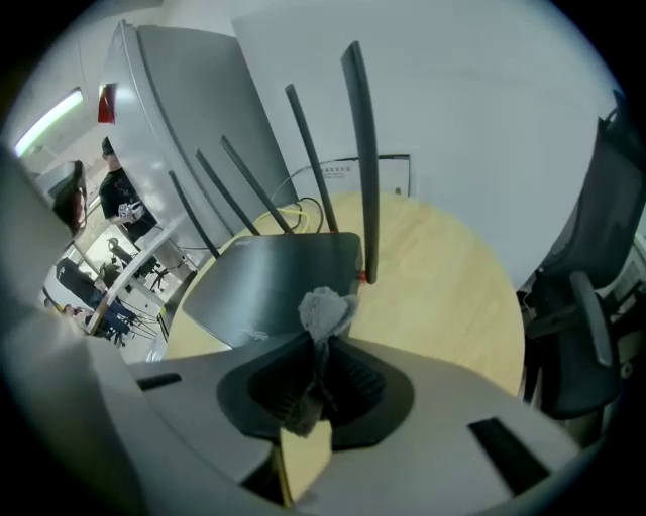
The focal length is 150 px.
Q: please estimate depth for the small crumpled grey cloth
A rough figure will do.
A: approximately 4 inches
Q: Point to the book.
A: no book visible
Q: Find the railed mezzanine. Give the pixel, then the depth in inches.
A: no railed mezzanine visible
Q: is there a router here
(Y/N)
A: Y
